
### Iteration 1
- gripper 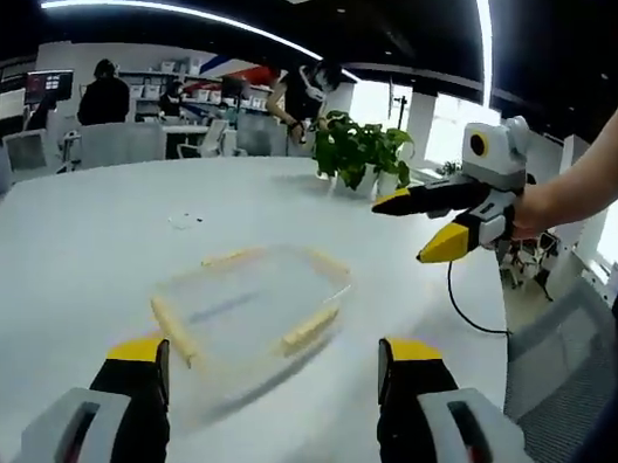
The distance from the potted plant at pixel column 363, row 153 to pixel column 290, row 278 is 0.5 m.
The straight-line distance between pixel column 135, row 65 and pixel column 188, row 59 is 1.3 m.
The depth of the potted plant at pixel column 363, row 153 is 0.7 m.

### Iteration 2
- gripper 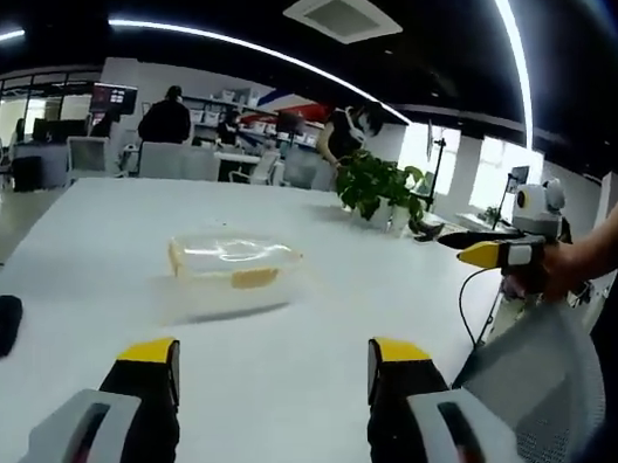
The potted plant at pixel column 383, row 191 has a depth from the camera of 0.9 m.
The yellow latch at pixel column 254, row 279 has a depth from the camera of 0.3 m.
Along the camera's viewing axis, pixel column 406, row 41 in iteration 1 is 3.1 m out.
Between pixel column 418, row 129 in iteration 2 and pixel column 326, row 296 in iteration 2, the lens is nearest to pixel column 326, row 296 in iteration 2.
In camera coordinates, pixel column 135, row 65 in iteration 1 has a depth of 3.4 m.
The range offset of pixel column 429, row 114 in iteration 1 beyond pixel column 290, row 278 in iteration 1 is 4.6 m.
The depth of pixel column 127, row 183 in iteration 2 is 0.8 m.
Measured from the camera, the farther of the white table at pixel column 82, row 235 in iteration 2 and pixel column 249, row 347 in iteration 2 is the white table at pixel column 82, row 235 in iteration 2.
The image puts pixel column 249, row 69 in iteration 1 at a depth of 4.9 m.
